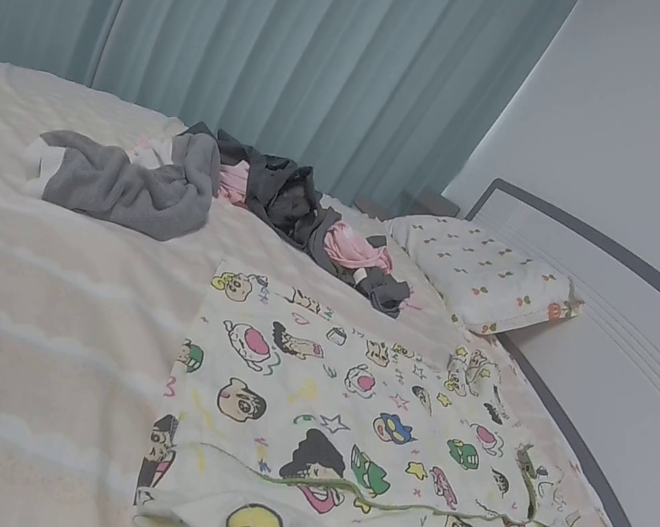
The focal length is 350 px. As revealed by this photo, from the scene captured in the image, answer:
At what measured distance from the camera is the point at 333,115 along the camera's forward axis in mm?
1575

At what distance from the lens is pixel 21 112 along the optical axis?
530 millimetres

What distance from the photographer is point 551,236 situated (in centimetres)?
111.5

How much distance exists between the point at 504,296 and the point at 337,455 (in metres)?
0.816

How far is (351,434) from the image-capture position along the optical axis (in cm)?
26.9

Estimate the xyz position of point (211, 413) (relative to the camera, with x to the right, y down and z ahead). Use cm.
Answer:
(-7.5, 9.5, 20.2)

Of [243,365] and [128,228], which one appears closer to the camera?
[243,365]

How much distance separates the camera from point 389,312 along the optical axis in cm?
60.1

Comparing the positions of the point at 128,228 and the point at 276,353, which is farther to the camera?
the point at 128,228

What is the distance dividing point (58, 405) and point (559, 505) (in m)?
0.591

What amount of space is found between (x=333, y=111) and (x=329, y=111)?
1.5cm

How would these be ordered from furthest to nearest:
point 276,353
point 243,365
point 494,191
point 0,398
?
point 494,191
point 276,353
point 243,365
point 0,398

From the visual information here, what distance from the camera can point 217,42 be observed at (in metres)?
1.322

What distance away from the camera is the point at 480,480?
33.7 centimetres

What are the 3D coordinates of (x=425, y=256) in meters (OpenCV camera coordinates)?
(0.295, -0.028, 1.124)

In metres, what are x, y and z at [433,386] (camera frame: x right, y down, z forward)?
(0.149, 0.162, 0.467)

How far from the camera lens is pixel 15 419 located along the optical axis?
12.4cm

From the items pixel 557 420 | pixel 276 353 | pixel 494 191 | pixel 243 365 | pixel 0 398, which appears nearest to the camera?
pixel 0 398

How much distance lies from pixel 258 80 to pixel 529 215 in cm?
115.1

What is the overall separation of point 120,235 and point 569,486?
0.768 metres

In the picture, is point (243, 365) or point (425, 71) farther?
point (425, 71)

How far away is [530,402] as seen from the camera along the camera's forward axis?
70.6 centimetres

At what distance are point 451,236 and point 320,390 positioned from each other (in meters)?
1.054
